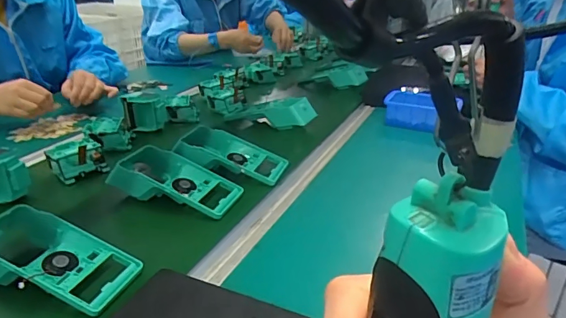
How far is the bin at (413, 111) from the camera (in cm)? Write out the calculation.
Edges: (385, 113), (437, 113)
Real size: about 10.9 cm
Size in the image = 437 - 385 = 52 px
Focal length: about 430 px
Distance = focal length * real size / size in the image = 430 * 10.9 / 52 = 90.1 cm
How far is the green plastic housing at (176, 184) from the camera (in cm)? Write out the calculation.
Edges: (122, 158), (227, 211)
Real size: about 16.9 cm
Size in the image = sqrt((227 - 122)^2 + (211 - 158)^2) = 118 px
Distance = focal length * real size / size in the image = 430 * 16.9 / 118 = 61.6 cm
